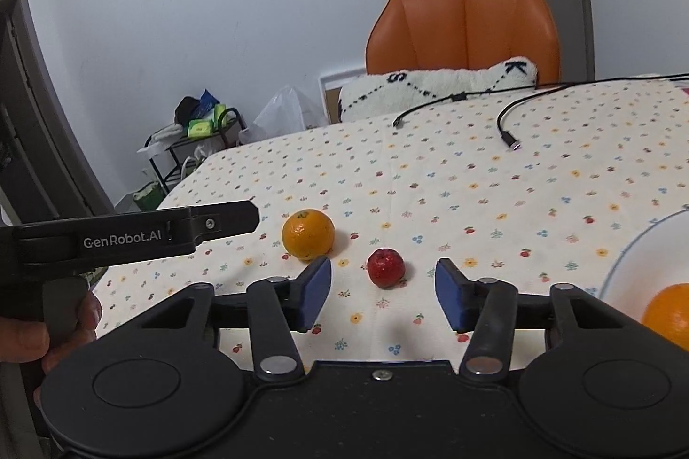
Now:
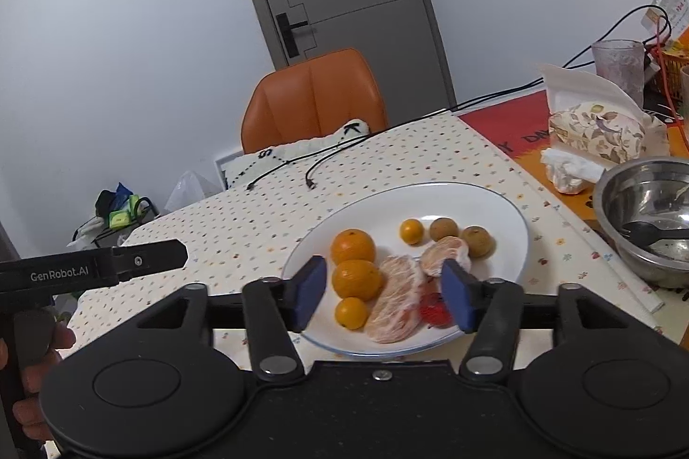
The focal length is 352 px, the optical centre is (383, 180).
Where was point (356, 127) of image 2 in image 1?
[522, 67]
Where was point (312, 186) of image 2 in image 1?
[516, 145]
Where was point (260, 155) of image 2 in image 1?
[389, 79]
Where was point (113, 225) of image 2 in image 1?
[191, 134]
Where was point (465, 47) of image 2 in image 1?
[620, 5]
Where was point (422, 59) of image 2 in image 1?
[566, 8]
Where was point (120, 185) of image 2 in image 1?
[205, 92]
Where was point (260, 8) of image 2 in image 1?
out of view
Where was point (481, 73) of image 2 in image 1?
[634, 38]
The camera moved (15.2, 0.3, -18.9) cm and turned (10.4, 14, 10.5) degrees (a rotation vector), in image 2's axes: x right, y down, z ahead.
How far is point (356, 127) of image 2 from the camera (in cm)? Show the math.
Same point in image 1: (522, 67)
Lens distortion: too large to triangulate
Depth by eye ≈ 93.1 cm
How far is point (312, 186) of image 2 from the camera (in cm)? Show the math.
Same point in image 1: (516, 145)
Lens distortion: too large to triangulate
Depth by eye ≈ 53.3 cm
